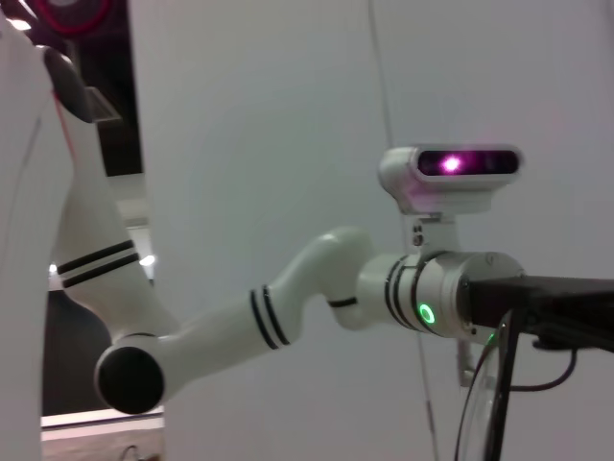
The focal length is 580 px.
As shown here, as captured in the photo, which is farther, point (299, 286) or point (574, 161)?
point (574, 161)

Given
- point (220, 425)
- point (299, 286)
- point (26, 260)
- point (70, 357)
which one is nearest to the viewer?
point (26, 260)

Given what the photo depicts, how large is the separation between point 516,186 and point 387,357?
0.320 metres

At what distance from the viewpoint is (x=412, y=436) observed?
0.830 m

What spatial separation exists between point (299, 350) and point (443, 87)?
453 millimetres

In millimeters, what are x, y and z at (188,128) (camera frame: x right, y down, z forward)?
(-190, -159, 887)

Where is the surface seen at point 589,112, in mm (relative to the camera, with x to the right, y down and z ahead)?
(418, -182, 890)

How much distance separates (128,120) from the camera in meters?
3.340

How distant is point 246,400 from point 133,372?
0.325 metres

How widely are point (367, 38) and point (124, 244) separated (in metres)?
0.541

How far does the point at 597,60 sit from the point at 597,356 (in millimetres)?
447

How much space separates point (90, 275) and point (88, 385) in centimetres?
363.9

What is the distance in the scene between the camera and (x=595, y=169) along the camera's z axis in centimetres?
88.0

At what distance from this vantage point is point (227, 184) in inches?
34.42

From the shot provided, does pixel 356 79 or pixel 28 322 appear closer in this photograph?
pixel 28 322

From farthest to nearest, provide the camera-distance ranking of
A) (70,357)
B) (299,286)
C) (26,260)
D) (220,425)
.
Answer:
(70,357), (220,425), (299,286), (26,260)

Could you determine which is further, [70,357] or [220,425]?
[70,357]

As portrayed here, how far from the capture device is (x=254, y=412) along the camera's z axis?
2.735ft

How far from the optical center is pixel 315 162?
880mm

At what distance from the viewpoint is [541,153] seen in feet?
2.895

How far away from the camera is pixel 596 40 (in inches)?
35.61

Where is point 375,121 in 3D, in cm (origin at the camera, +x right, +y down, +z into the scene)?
(9.5, -17.0, 88.9)

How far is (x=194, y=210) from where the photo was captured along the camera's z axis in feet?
2.848
